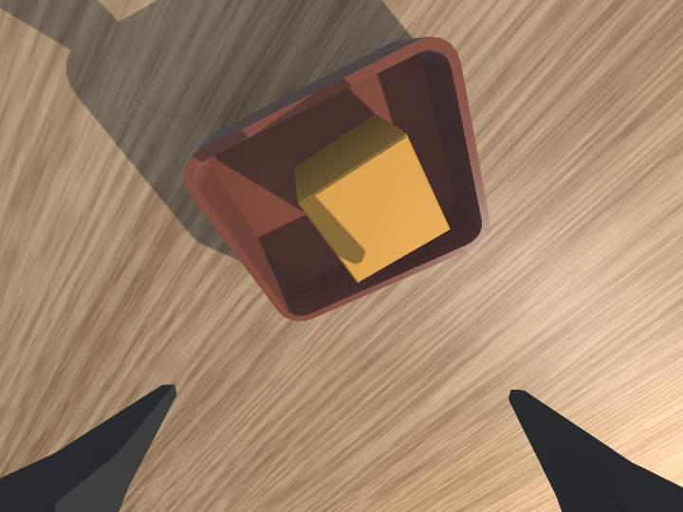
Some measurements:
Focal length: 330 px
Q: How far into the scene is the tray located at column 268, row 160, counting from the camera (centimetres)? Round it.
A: The depth is 12 centimetres.
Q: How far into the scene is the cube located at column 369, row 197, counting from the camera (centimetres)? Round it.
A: The depth is 10 centimetres.
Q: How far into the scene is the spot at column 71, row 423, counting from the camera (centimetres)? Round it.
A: The depth is 19 centimetres.
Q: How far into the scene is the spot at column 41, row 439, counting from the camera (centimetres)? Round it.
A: The depth is 19 centimetres.
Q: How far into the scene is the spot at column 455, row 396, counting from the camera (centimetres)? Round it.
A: The depth is 23 centimetres.
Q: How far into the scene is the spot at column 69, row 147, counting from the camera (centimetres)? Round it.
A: The depth is 11 centimetres.
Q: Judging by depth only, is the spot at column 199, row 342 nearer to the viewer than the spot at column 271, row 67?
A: no
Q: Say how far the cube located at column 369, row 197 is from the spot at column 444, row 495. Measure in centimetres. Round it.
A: They're about 35 centimetres apart.
